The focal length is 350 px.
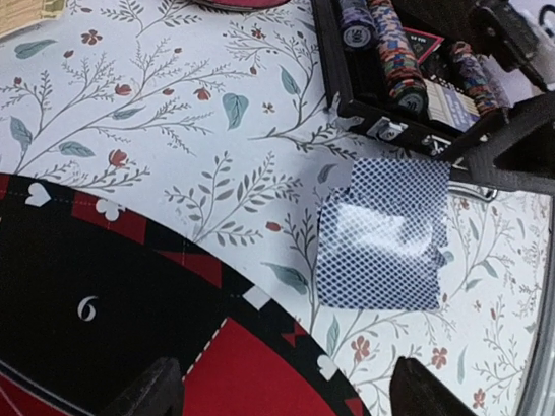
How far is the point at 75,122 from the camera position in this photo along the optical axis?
18.3 cm

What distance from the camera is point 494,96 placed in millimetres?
345

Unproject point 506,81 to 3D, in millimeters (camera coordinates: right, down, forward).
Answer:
(392, -216, 477)

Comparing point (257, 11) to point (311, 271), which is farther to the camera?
point (257, 11)

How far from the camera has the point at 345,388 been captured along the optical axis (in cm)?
18.2

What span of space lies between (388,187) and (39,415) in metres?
0.229

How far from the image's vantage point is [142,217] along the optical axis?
0.177m

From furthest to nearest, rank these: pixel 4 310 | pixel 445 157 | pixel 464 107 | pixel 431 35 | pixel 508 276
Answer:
1. pixel 431 35
2. pixel 464 107
3. pixel 508 276
4. pixel 445 157
5. pixel 4 310

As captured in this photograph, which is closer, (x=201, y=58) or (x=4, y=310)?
(x=4, y=310)

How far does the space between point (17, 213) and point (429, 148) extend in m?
0.307

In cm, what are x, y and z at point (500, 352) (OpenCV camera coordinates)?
(19.9, 13.1, 24.7)

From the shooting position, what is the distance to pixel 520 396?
0.783ft

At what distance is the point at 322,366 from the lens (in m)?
0.183

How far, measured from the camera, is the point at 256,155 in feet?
0.741

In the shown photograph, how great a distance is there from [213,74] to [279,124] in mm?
62

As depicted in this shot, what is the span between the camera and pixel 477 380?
0.225m

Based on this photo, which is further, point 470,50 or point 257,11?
point 470,50

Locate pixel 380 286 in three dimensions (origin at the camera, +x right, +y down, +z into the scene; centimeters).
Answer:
(5.9, 4.6, 19.0)

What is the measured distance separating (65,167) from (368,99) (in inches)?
8.28

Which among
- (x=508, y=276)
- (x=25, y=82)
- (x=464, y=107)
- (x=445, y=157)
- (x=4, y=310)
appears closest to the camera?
(x=4, y=310)

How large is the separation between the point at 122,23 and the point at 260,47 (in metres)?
0.117

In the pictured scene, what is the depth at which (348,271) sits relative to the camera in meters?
0.189

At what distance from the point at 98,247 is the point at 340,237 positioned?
0.430 feet
